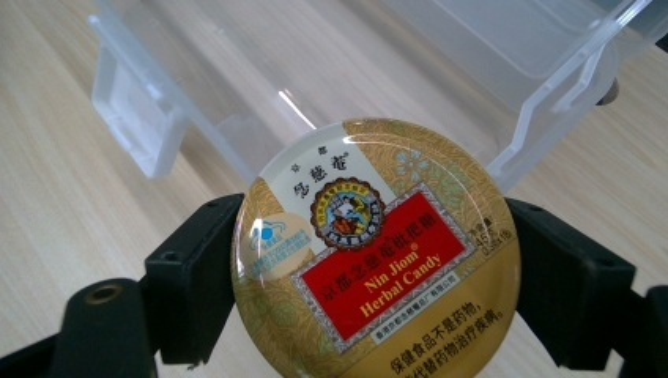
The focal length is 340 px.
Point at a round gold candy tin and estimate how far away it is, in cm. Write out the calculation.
Position in the image: (377, 255)
Opposite edges: (233, 247), (517, 247)
Apparent span = 517 - 233 = 284 px
Physical span ≈ 5.9 cm
Distance from the camera = focal length × physical span / apparent span = 340 × 5.9 / 284 = 7.1 cm
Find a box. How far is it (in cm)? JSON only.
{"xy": [490, 70], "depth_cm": 29.5}
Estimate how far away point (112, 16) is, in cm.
16.6
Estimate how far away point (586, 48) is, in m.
0.14
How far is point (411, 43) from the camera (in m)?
0.30
